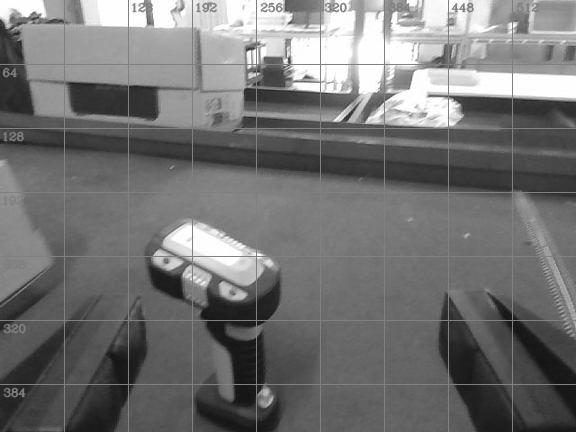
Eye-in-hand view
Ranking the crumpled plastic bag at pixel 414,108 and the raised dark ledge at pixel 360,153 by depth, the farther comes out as the crumpled plastic bag.
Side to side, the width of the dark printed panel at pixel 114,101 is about 70 millimetres.
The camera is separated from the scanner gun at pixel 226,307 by 334 millimetres.
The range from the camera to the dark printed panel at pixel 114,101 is 1090 millimetres.
